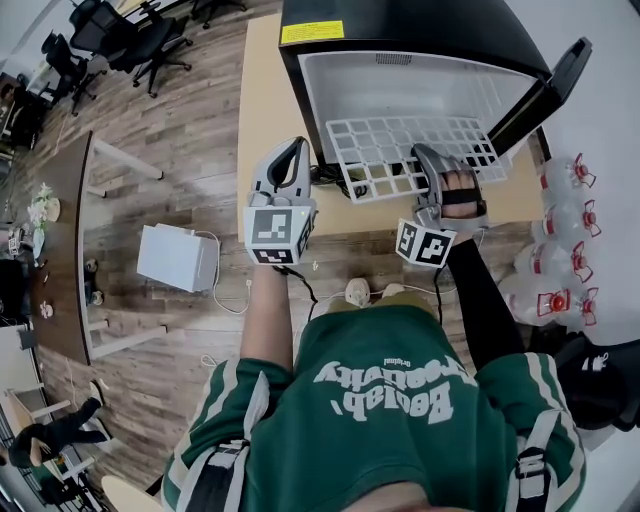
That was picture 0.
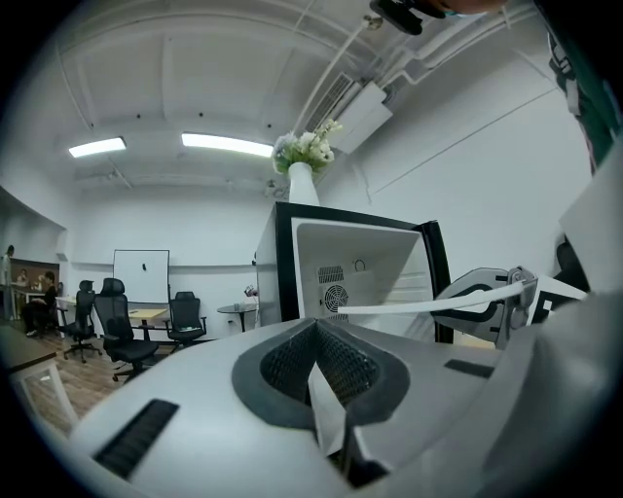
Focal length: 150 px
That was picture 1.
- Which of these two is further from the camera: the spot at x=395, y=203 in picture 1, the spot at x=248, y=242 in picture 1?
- The spot at x=248, y=242 in picture 1 is further away.
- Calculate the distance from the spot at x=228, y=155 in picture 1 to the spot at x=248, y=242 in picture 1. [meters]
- Roughly 1.69 m in a straight line.
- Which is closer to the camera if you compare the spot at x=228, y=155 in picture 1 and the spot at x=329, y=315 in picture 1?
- The spot at x=329, y=315 in picture 1, it seems.
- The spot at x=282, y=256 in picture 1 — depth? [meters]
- It's 0.18 m away.
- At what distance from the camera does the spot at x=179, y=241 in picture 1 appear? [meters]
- Its depth is about 2.15 m.
